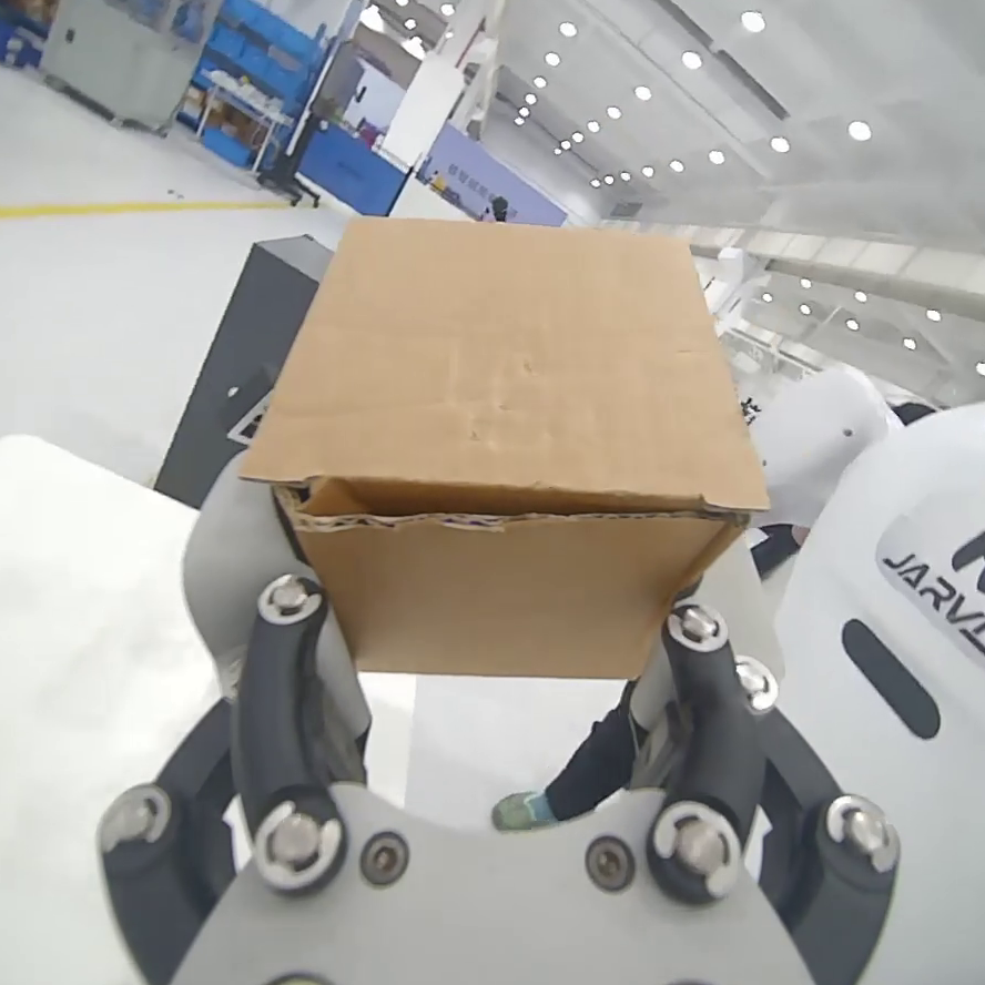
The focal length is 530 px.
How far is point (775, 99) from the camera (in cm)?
588.7
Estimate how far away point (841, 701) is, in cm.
27.4
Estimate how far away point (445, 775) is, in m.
1.45
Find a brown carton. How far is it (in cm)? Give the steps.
Pixel: (500, 440)
Edge pixels: (255, 439), (757, 462)
Apparent size = sqrt((757 - 255)^2 + (462 - 439)^2) = 503 px
True size ≈ 7.8 cm
Depth = focal length * true size / apparent size = 530 * 7.8 / 503 = 8.2 cm
